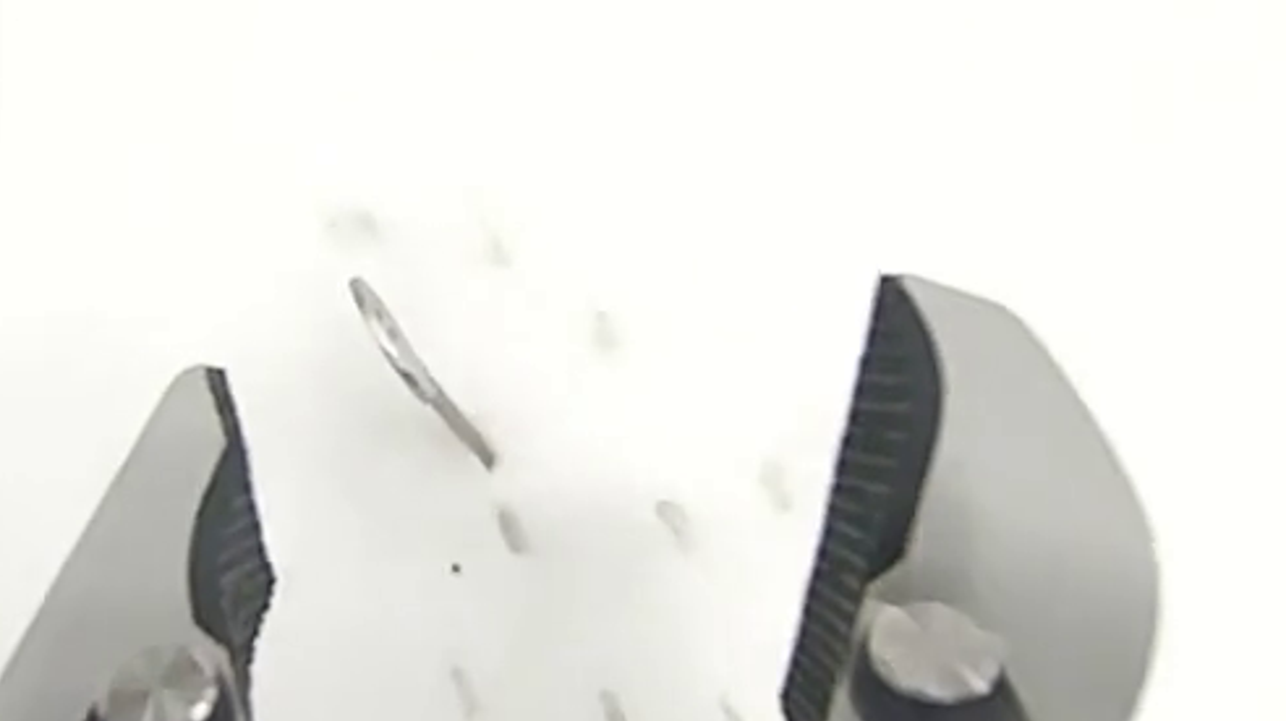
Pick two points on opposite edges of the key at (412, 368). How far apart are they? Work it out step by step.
True size ~ 3.3 cm
Edges: (348, 283), (488, 469)
Size in pixels = sqrt((488 - 348)**2 + (469 - 283)**2) = 233 px
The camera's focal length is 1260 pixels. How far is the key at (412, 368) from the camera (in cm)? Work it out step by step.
Distance from the camera = focal length * true size / size in pixels = 1260 * 3.3 / 233 = 17.8 cm
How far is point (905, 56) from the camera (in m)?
0.208
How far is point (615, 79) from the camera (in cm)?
19.5
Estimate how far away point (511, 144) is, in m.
0.189
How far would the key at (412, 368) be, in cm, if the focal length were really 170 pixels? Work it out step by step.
Distance from the camera = focal length * true size / size in pixels = 170 * 3.3 / 233 = 2.4 cm
